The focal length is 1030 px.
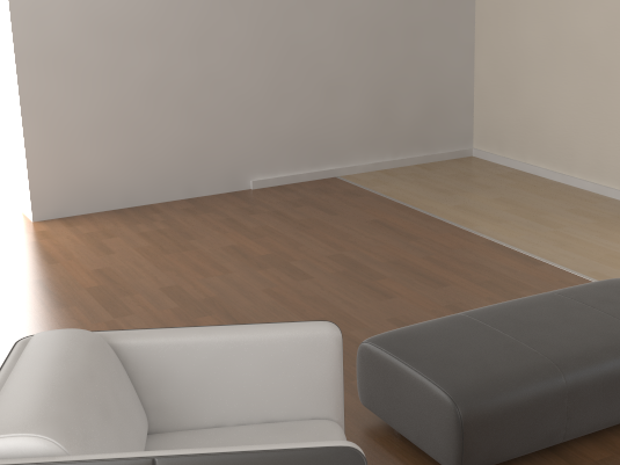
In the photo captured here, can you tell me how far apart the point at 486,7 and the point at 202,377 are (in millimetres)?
5307

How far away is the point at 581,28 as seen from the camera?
264 inches

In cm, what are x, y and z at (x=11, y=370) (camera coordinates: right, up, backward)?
(-78, -36, -270)

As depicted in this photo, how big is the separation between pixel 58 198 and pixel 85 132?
1.48ft

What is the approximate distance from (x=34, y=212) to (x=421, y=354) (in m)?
3.71

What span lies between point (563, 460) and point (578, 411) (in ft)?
0.60

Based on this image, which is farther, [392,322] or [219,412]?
[392,322]

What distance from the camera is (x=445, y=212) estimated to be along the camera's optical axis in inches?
253

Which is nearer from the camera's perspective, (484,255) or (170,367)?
(170,367)

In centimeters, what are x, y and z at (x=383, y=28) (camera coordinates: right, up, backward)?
(52, 146, -734)

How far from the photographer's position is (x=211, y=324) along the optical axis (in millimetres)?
4749

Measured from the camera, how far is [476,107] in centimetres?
785

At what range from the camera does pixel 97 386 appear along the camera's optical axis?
2609 millimetres

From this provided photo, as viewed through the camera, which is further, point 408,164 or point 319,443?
point 408,164

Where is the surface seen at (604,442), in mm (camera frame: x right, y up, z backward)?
(1027, -731, -3554)

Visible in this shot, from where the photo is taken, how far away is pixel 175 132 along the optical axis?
680cm

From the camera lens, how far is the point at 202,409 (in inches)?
117

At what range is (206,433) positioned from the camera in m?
2.94

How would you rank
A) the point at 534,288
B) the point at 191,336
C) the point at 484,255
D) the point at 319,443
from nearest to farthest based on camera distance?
1. the point at 319,443
2. the point at 191,336
3. the point at 534,288
4. the point at 484,255

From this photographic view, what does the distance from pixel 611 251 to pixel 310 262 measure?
1.66 meters

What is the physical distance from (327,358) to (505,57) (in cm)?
498

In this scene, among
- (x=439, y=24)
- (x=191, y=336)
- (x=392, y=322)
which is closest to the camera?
(x=191, y=336)

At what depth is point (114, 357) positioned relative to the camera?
112 inches
